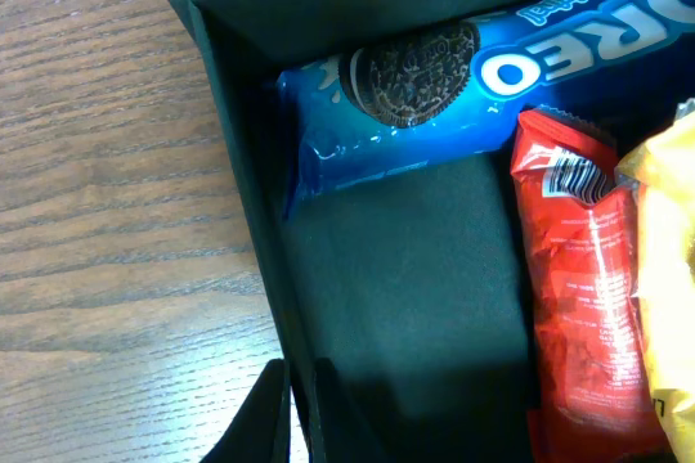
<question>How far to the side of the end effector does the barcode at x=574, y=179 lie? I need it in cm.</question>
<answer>Right: 8 cm.</answer>
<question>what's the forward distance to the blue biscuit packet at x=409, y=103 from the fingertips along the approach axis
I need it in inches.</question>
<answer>2 in.</answer>
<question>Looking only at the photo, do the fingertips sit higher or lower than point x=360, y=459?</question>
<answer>Higher.</answer>
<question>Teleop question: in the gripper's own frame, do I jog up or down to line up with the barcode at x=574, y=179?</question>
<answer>Up.</answer>
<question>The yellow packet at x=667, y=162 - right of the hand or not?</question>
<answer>Yep.</answer>
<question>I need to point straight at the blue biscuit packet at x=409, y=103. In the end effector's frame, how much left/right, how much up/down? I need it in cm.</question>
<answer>Right: 3 cm; up: 5 cm.</answer>
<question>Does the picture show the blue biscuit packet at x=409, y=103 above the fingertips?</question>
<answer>Yep.</answer>
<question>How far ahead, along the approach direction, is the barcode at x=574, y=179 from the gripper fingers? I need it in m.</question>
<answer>0.05 m.</answer>
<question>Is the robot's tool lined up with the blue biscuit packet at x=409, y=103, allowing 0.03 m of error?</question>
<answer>Nope.</answer>
